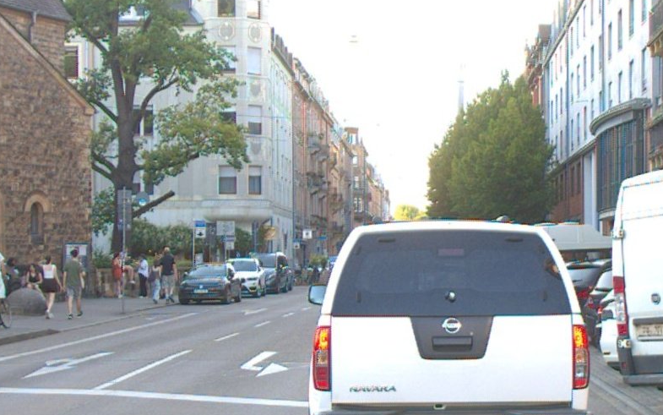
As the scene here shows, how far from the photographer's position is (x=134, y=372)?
1930 centimetres

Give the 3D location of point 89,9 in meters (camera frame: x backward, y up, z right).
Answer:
(-69.99, 9.37, -12.01)

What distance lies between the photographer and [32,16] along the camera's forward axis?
55.0 m

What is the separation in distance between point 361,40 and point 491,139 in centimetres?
3011

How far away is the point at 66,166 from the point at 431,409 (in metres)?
45.0

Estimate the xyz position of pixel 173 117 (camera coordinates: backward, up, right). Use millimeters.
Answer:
(-71817, 4426, -8115)

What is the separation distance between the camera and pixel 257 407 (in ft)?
48.1

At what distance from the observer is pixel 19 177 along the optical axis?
49.6m

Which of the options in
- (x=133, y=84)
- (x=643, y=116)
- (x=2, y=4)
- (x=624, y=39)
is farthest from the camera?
(x=133, y=84)

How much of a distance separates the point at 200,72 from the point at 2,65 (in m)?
23.8

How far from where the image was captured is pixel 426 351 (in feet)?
26.4

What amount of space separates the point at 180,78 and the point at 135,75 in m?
2.70

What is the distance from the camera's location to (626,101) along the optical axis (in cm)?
5627

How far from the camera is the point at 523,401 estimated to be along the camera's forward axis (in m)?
8.09

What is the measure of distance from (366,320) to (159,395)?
834 cm

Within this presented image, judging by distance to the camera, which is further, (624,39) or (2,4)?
(624,39)

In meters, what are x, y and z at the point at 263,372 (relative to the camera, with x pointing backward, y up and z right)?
(-19.09, -2.19, -0.94)

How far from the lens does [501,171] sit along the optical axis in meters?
79.5

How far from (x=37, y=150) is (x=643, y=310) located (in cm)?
3899

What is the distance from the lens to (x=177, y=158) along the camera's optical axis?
2786 inches

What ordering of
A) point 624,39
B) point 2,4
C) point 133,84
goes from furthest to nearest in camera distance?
point 133,84 → point 624,39 → point 2,4

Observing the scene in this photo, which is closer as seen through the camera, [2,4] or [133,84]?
[2,4]

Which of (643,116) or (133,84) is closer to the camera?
(643,116)
